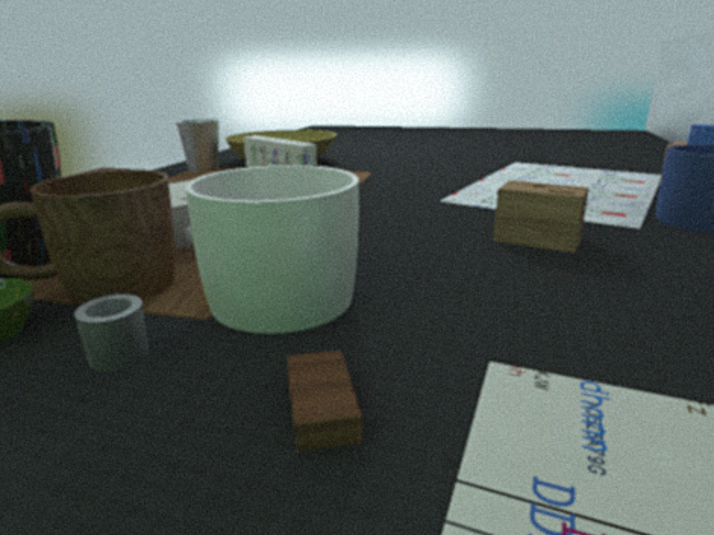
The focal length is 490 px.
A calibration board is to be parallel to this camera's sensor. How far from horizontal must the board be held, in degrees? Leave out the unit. 68
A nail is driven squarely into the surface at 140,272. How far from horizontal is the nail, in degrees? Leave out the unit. 7
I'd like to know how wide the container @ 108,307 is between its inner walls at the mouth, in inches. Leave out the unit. 1
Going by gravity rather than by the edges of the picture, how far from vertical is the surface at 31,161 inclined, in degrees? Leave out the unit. 4
